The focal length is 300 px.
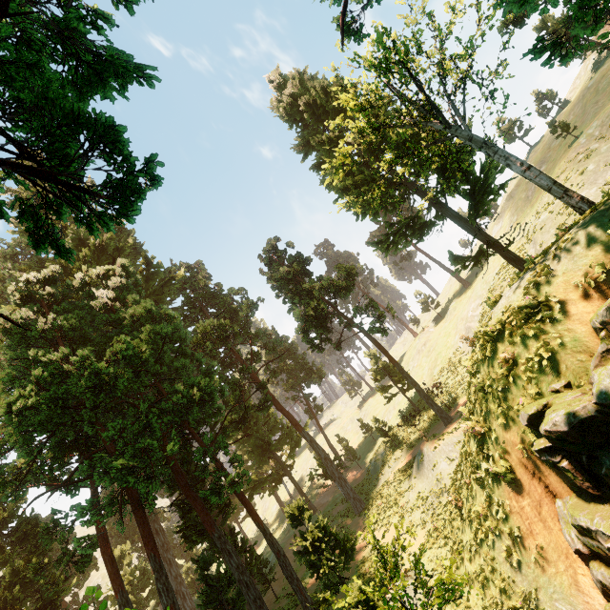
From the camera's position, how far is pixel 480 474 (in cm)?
1167

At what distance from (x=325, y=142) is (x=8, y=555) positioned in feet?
137

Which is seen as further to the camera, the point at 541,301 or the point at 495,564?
the point at 495,564

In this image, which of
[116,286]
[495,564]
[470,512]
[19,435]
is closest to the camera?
[495,564]

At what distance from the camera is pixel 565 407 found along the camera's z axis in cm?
652

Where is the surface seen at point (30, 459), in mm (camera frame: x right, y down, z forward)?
(-15059, 8482, 16703)

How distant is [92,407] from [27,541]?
18459mm

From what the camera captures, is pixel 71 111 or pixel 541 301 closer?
pixel 71 111

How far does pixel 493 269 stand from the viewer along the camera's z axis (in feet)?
119

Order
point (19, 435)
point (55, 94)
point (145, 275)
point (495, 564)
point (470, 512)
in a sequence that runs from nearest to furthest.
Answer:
point (55, 94)
point (495, 564)
point (470, 512)
point (19, 435)
point (145, 275)

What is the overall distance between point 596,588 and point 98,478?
21646 mm

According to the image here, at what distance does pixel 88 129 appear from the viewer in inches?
343

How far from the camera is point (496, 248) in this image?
20.6m

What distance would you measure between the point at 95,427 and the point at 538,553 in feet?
74.8

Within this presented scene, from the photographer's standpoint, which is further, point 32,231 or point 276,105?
point 276,105

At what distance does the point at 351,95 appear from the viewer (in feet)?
39.9

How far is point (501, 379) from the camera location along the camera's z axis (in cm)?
999

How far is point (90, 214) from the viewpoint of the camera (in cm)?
998

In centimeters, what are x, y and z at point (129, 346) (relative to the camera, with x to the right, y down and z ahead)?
(-1130, 266, 1959)

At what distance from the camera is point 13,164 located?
6445 mm

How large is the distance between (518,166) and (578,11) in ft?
21.7

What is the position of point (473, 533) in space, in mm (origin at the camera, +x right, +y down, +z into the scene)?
(6670, 9051, 12094)

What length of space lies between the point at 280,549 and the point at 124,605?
9.44 m
